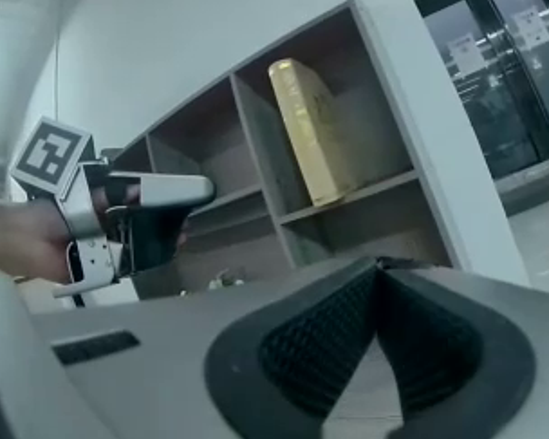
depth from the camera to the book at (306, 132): 383 millimetres
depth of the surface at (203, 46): 683 millimetres
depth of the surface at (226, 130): 683 millimetres
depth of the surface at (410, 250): 498 millimetres
